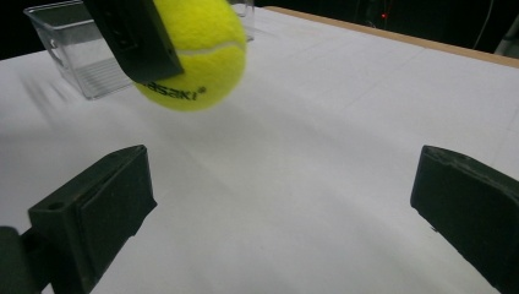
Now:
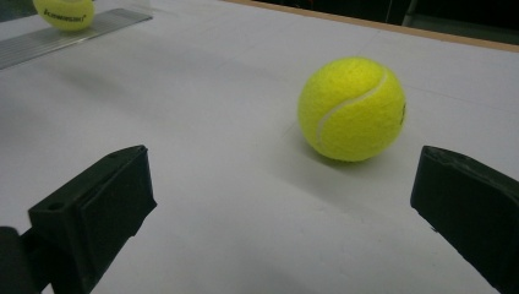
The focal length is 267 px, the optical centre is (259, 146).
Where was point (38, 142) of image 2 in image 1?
[161, 189]
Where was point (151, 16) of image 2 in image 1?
[252, 37]
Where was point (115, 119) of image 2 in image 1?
[241, 168]
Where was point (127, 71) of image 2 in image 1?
[241, 103]
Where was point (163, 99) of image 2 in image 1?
[290, 147]
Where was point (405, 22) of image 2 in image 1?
[500, 49]
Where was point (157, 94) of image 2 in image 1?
[281, 139]
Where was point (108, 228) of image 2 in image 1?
on the gripper
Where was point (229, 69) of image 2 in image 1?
[357, 112]
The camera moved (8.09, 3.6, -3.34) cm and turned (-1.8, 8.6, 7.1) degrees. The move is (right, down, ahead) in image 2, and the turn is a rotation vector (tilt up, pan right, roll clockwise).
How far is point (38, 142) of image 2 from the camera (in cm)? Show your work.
Match in image 1: (161, 189)
Lens distortion: small
With the camera's turn undone = (161, 189) rotated by (1.8, -8.6, -7.1) degrees = (119, 198)
Parallax in x = 119 - 38 = 81 px
Pixels from centre = 119 - 259 = -140 px
Depth = (focal length · move right - pixels from centre · move ahead) / parallax = (267 · 8.09 - (-140) · (-3.34)) / 81 = (2160.03 - 467.6) / 81 = 1692.43 / 81 = 20.9 cm
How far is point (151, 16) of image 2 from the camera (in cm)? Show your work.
Match in image 1: (252, 37)
Lens distortion: small
With the camera's turn undone = (252, 37) rotated by (1.8, -8.6, -7.1) degrees = (197, 29)
Parallax in x = 197 - 151 = 46 px
Pixels from centre = 197 - 259 = -62 px
Depth = (focal length · move right - pixels from centre · move ahead) / parallax = (267 · 8.09 - (-62) · (-3.34)) / 46 = (2160.03 - 207.08) / 46 = 1952.95 / 46 = 42.5 cm
